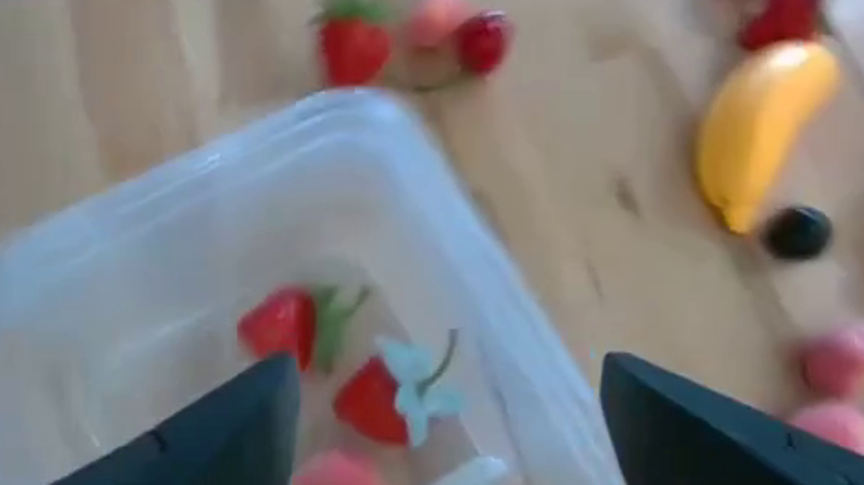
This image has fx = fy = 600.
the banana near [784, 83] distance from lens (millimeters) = 251
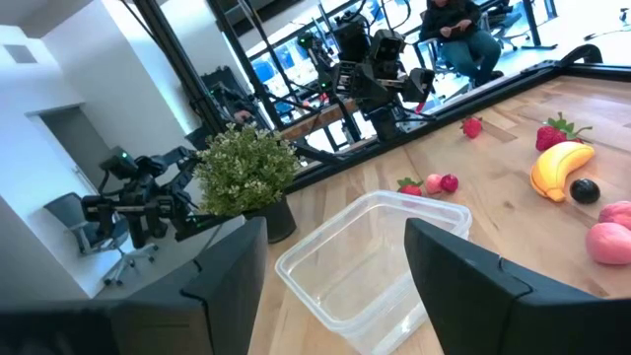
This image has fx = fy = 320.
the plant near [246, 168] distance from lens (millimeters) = 503
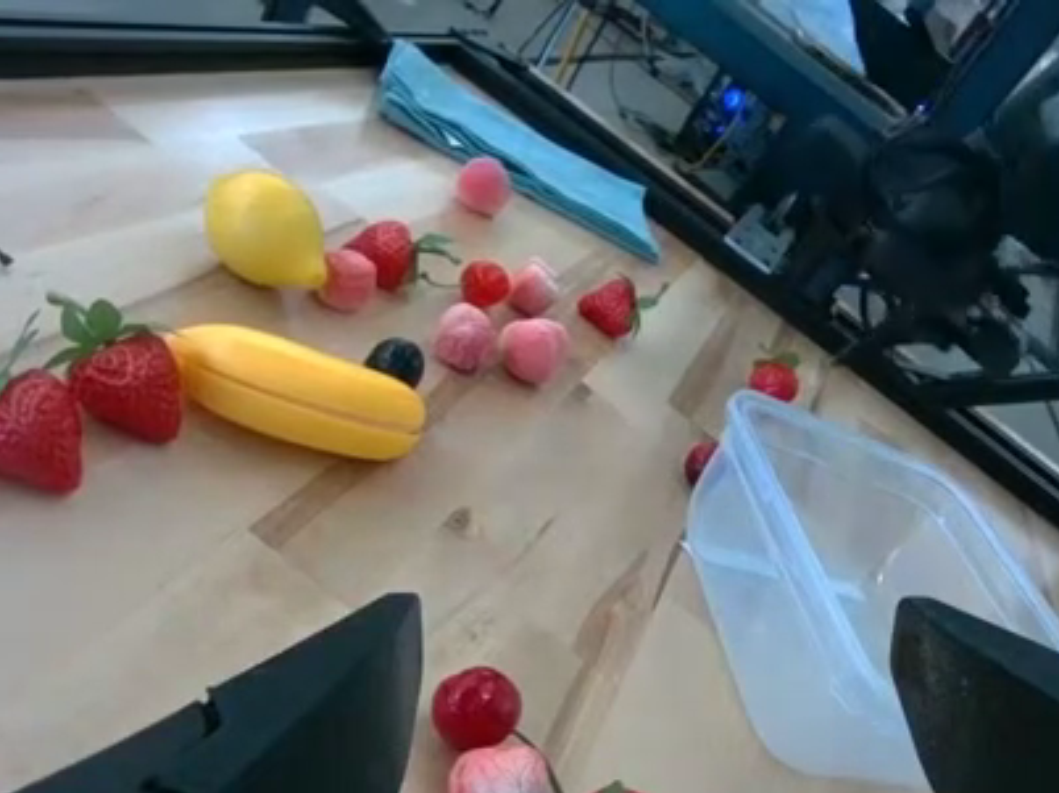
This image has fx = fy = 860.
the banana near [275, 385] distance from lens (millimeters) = 330
